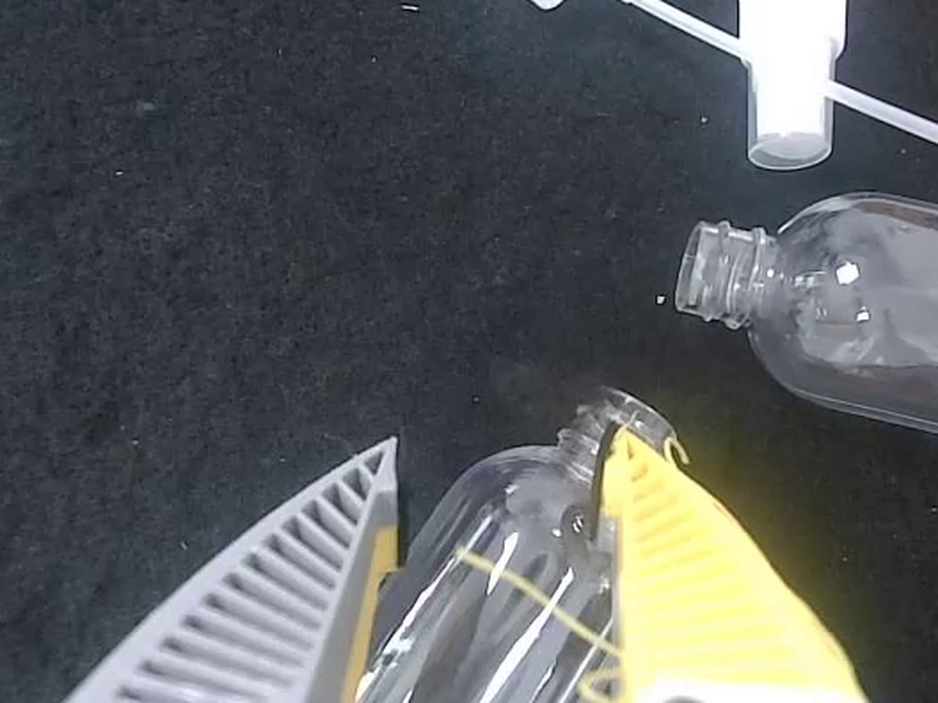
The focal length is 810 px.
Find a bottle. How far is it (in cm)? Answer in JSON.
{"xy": [898, 309], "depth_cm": 14.2}
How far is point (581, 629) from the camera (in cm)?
14.9
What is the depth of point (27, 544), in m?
0.169
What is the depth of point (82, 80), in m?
0.198
